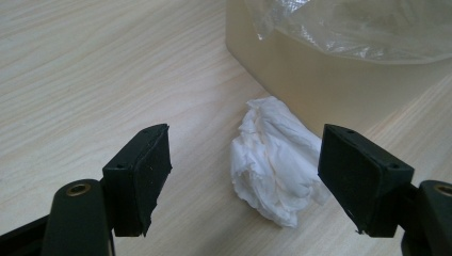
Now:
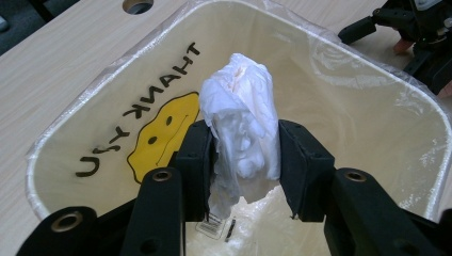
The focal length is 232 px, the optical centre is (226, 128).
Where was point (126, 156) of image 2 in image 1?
out of view
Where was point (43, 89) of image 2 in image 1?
out of view
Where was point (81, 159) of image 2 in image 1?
out of view
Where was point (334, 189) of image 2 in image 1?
on the gripper
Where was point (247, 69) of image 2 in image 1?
moved
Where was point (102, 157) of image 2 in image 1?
out of view
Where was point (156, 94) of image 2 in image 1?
out of view
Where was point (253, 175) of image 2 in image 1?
moved
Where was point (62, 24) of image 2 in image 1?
out of view
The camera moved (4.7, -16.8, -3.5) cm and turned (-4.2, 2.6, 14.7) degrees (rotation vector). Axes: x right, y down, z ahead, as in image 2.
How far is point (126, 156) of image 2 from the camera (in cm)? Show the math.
Match in image 1: out of view, so can't triangulate
Depth ≈ 16.6 cm
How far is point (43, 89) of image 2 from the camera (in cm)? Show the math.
Match in image 1: out of view, so can't triangulate
Depth ≈ 29.9 cm
